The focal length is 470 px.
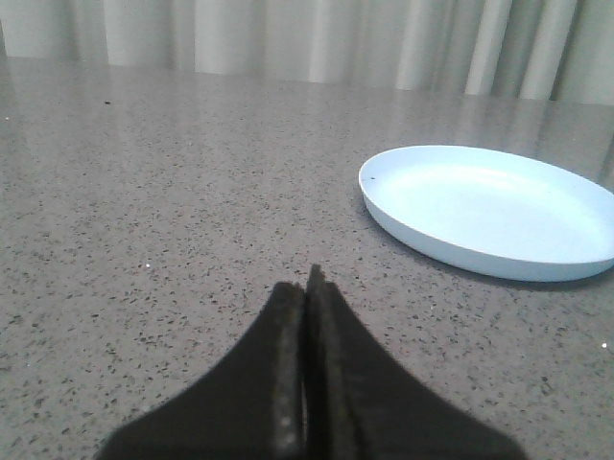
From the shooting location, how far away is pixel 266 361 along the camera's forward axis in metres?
0.08

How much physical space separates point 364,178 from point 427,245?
0.10 metres

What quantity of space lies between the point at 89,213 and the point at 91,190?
37 millimetres

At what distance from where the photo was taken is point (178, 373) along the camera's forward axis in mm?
191

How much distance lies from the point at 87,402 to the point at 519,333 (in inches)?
7.51

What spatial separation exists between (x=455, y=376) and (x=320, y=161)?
0.828 ft

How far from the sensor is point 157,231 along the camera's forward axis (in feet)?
0.95

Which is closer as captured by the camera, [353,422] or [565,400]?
[353,422]

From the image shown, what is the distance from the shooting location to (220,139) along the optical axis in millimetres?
454

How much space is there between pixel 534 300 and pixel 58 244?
26.6 centimetres

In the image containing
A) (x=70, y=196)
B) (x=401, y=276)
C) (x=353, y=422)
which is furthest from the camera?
(x=70, y=196)

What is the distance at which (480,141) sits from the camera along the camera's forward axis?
1.674ft

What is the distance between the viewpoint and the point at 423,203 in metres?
0.35

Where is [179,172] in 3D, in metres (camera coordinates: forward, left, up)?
(0.373, 0.101, 0.028)

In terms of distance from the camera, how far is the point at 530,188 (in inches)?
15.29

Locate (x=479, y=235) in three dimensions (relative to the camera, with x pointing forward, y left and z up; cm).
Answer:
(31.4, -11.4, -1.8)

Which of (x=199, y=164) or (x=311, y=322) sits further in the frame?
(x=199, y=164)

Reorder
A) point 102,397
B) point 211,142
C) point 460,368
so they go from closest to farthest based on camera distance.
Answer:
point 102,397, point 460,368, point 211,142

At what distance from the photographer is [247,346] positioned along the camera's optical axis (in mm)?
85

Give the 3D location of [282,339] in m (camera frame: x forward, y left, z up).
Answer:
(0.088, 0.005, -0.024)

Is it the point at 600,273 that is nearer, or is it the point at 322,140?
the point at 600,273

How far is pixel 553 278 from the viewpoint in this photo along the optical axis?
0.852 feet

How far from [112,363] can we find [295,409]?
151mm
